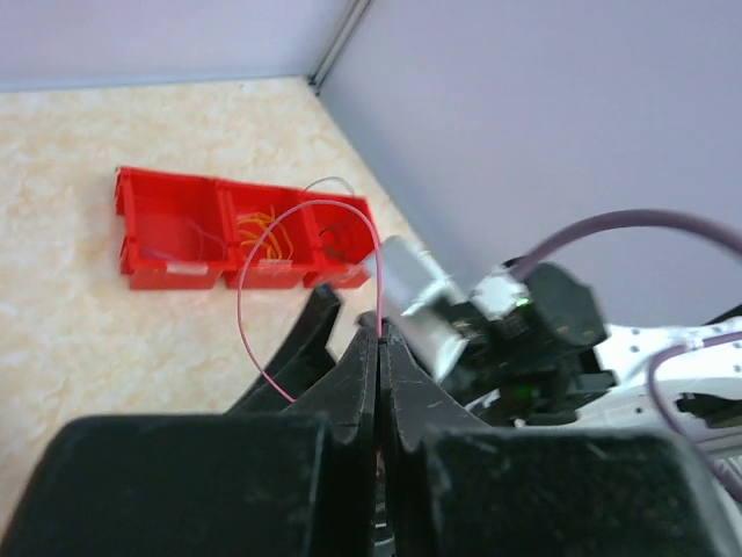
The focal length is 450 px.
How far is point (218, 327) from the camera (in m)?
0.60
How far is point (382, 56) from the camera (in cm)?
90.1
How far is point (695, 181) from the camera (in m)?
0.65
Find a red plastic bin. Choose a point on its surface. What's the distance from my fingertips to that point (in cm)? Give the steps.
Where the fingertips would meet: pixel (379, 337), depth ≈ 14.9 cm
Red plastic bin: pixel (176, 246), depth ≈ 61.8 cm
Forward = object depth - fingertip depth = 61.8 - 14.9 = 46.9 cm
Right of the fingertips ≈ -27.5 cm
Down from the fingertips ≈ -6.4 cm
Distance = √(forward² + right² + down²) = √(46.9² + (-27.5)² + (-6.4)²) = 54.7 cm
